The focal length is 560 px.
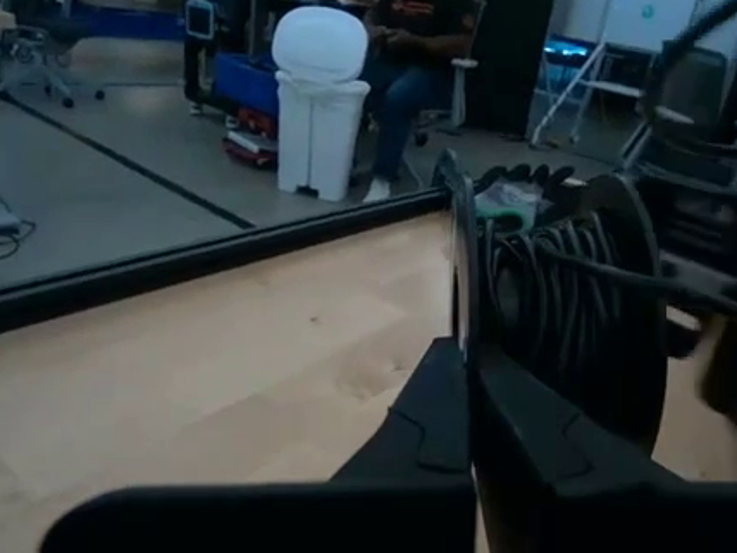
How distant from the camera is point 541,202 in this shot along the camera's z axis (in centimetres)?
58.2

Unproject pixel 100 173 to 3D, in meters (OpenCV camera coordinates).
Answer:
(-1.339, -0.521, 2.927)

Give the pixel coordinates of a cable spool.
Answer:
[565,328]

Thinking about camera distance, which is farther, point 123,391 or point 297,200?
point 297,200

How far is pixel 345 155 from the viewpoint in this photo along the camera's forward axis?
289.6 centimetres

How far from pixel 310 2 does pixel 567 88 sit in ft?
7.916

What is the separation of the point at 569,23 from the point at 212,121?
3.007 m

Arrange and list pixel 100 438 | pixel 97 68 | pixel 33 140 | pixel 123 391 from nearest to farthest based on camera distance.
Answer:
1. pixel 100 438
2. pixel 123 391
3. pixel 33 140
4. pixel 97 68

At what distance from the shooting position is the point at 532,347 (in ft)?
0.392

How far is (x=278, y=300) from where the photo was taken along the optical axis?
39.0cm

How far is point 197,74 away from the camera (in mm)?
3988

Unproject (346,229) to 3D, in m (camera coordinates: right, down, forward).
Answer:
(-0.018, -0.042, 0.508)

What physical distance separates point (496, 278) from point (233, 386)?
8.36 inches

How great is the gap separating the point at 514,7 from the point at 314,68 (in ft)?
7.417

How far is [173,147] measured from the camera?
11.499ft

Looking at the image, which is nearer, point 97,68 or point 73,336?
point 73,336

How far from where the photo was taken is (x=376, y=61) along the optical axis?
2.870 m

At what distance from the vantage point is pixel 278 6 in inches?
142.48
